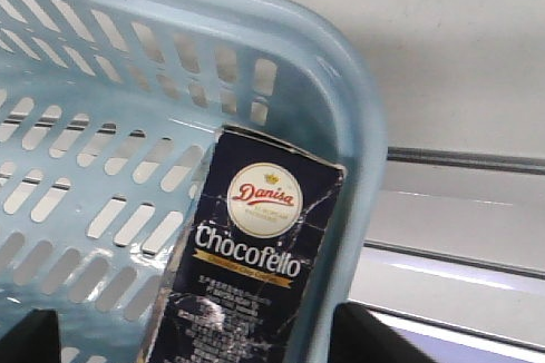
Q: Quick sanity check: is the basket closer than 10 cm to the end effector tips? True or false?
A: False
